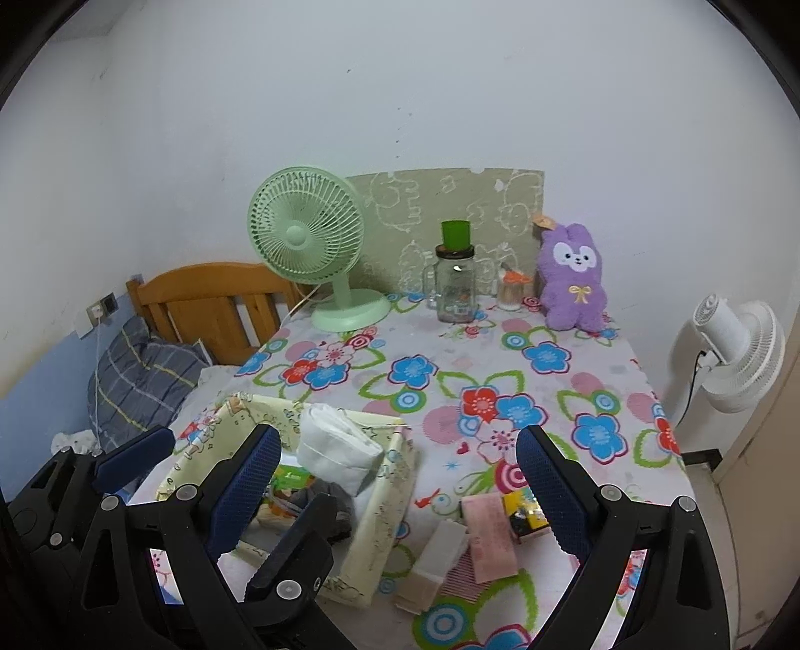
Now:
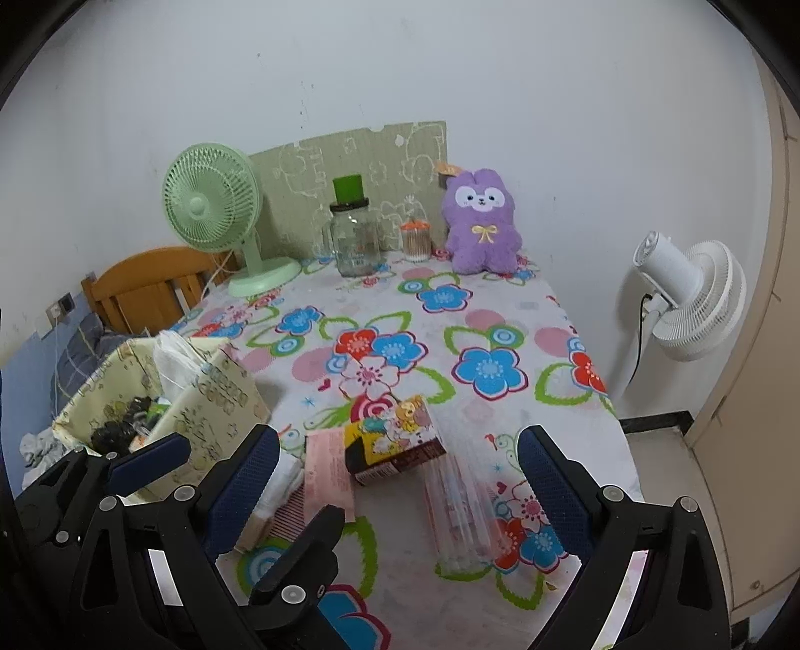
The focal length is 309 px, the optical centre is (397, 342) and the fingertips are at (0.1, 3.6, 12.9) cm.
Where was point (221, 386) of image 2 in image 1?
[400, 469]
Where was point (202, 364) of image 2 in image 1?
[373, 446]
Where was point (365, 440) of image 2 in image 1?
[528, 508]
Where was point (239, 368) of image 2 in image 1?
[409, 446]
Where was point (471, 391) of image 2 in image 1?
[588, 456]
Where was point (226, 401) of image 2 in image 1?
[401, 481]
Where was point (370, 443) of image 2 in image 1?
[532, 511]
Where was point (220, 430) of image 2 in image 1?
[395, 510]
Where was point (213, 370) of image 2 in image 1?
[397, 457]
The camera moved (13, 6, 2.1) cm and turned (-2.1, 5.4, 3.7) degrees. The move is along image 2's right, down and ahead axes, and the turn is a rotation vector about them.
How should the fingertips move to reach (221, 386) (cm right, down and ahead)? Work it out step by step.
Same point in image 1: (400, 469)
Lens distortion: too large to triangulate
Depth by eye ≈ 22.1 cm
Right of the camera ≈ -14.4 cm
Down from the camera ≈ 3.6 cm
From the fingertips = (right, down, depth) − fingertips = (-14.4, 3.6, 22.1) − (0.1, 3.6, 12.9) = (-14.5, 0.0, 9.2) cm
Between the fingers? no
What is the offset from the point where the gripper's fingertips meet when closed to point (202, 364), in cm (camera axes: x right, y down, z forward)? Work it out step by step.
Same point in image 1: (373, 446)
Lens distortion: too large to triangulate
Depth by eye ≈ 22.5 cm
Right of the camera ≈ -16.7 cm
Down from the camera ≈ 1.9 cm
From the fingertips = (right, down, depth) − fingertips = (-16.7, 1.9, 22.5) − (0.1, 3.6, 12.9) = (-16.8, -1.7, 9.6) cm
Between the fingers? no
